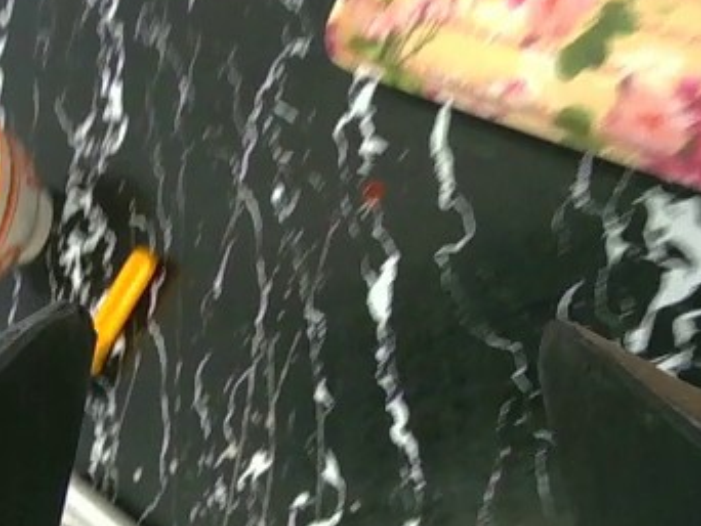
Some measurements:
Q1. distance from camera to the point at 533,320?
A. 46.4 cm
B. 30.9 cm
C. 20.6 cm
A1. B

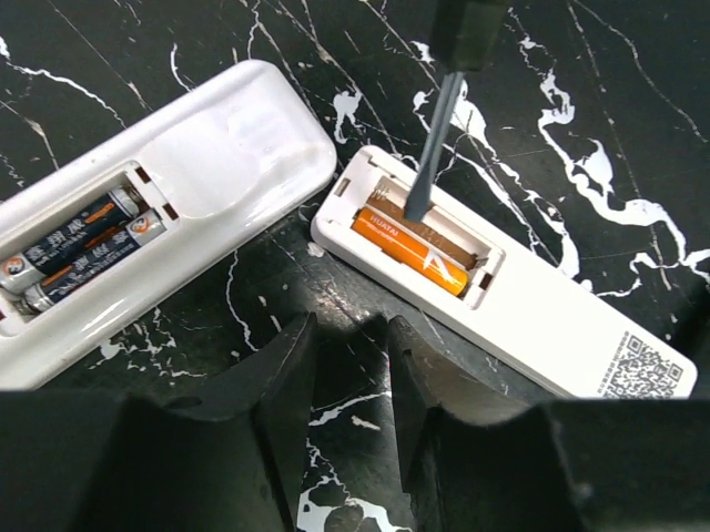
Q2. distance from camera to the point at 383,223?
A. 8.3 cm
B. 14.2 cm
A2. B

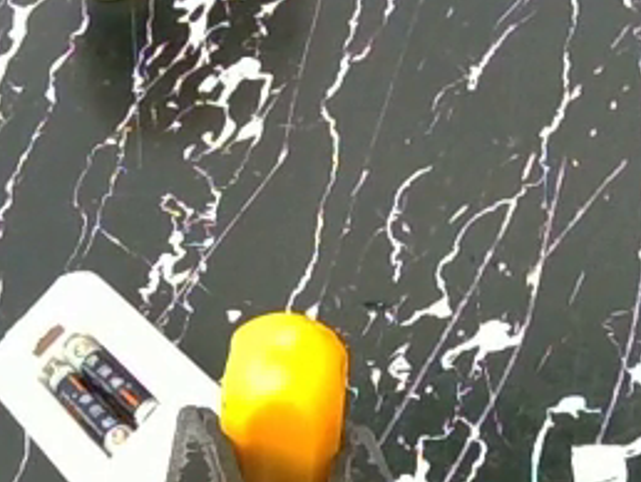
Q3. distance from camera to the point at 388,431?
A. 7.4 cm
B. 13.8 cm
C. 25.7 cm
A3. C

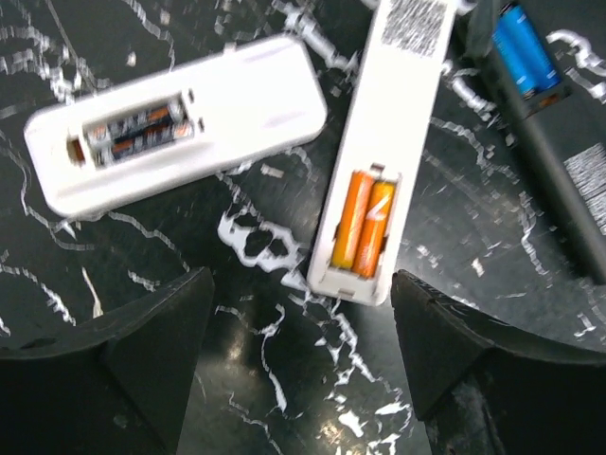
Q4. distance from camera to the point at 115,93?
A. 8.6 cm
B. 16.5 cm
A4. B

